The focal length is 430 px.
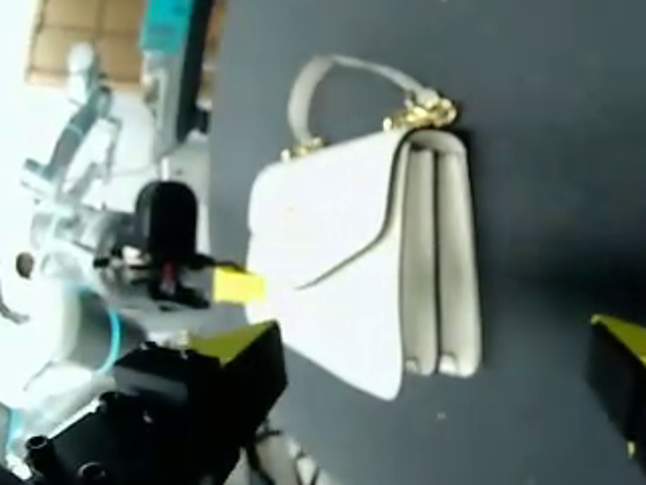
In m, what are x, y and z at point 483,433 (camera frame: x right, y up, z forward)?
(0.083, -0.112, 0.215)

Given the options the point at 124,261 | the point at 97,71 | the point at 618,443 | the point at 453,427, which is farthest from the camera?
the point at 97,71

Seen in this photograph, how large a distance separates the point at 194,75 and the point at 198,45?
106 mm

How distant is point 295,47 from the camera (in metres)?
0.421

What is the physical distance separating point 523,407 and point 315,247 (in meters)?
0.143

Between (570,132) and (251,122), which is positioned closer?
(570,132)

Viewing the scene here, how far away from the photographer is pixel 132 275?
38.2 centimetres

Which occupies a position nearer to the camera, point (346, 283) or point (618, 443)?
point (618, 443)

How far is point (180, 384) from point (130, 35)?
11.234 ft

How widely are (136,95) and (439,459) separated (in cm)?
320.7

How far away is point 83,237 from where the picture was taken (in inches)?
16.44

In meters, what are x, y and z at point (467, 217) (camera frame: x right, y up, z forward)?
(0.071, 0.012, 0.203)

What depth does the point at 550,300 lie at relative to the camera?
0.174 m

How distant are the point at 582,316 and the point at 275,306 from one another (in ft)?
0.702

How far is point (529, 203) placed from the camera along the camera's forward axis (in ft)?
0.592

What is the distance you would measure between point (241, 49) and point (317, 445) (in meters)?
0.564

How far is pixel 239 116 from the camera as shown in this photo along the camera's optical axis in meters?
0.606

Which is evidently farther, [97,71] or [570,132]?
[97,71]

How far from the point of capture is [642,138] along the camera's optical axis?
127mm

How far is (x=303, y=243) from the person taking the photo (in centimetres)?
26.4

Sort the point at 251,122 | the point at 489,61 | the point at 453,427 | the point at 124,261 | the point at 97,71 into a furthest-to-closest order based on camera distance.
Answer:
the point at 97,71, the point at 251,122, the point at 124,261, the point at 453,427, the point at 489,61

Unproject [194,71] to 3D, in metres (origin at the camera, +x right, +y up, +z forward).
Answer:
(-0.456, 0.539, 1.319)

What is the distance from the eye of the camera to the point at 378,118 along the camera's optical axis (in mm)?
287
